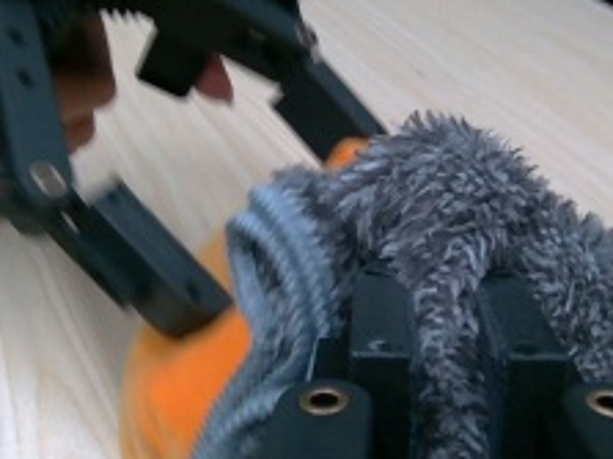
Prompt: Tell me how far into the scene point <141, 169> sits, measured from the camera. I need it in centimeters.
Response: 32.2 cm.

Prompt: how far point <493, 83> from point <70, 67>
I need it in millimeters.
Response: 309 mm.

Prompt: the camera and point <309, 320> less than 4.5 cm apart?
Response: No.

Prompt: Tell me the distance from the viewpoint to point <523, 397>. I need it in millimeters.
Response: 70 mm.

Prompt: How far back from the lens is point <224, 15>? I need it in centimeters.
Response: 17.4 cm.

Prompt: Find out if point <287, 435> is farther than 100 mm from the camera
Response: No.

